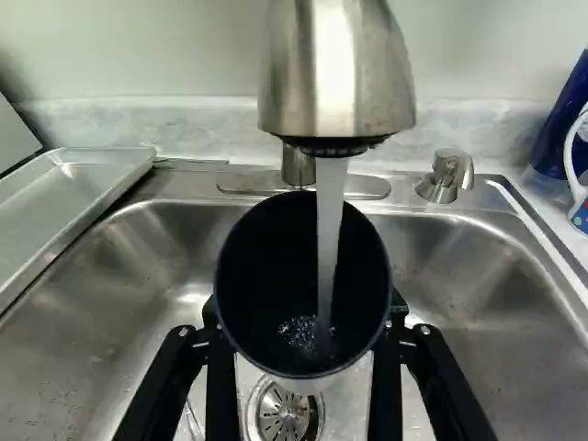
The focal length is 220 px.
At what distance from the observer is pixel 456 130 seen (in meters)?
0.326

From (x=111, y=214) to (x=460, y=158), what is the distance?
0.452 m

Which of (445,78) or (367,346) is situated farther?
(445,78)

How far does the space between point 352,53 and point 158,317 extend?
0.460 m

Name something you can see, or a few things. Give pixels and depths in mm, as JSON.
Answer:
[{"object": "faucet", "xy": [337, 73], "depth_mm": 59}, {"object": "sink", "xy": [119, 285], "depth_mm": 310}, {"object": "cup", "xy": [266, 248], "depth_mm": 145}, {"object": "slotted drain", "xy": [283, 412], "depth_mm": 319}, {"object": "tray", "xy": [78, 188], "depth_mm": 342}]

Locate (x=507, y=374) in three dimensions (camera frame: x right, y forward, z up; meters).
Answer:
(0.240, 0.249, -0.169)

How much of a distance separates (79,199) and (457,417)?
47.6 centimetres

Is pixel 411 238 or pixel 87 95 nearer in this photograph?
pixel 411 238

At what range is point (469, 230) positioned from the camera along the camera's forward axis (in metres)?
0.278

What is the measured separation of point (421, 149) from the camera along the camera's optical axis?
0.348 metres

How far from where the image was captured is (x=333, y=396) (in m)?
0.329

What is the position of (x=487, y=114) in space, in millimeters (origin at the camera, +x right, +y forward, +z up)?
(266, 308, 166)

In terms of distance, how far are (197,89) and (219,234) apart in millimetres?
237

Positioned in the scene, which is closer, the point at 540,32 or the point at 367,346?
the point at 367,346

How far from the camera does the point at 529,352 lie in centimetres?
22.7

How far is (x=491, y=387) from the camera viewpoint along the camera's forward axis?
10.44 inches

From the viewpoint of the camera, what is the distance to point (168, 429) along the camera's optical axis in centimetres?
9.1

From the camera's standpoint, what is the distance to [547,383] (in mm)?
204
